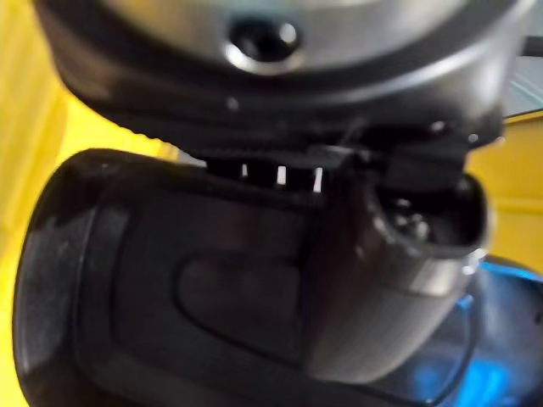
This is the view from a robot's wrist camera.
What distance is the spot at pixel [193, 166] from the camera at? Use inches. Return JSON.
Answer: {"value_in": 4.5}
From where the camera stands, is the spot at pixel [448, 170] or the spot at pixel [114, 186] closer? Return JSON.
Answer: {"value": "spot at pixel [448, 170]"}
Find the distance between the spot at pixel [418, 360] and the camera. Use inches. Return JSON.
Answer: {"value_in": 4.8}
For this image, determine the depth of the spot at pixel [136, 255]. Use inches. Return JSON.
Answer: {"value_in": 4.7}
